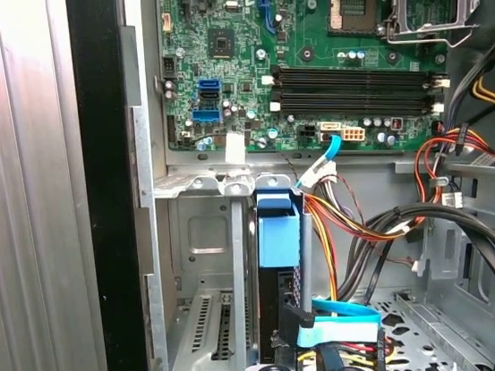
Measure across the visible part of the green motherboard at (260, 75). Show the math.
Actual span ≈ 22.8 cm
Edge pixels: (163, 75), (434, 75)
Span in the image = 434 - 163 = 271 px
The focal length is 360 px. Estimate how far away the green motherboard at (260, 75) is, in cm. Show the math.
Distance from the camera = focal length · actual span / span in the image = 360 · 22.8 / 271 = 30.3 cm
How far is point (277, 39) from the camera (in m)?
0.293
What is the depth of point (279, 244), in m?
0.182
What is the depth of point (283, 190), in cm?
17.7
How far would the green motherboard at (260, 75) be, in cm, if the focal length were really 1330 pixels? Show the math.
Distance from the camera = focal length · actual span / span in the image = 1330 · 22.8 / 271 = 111.9 cm
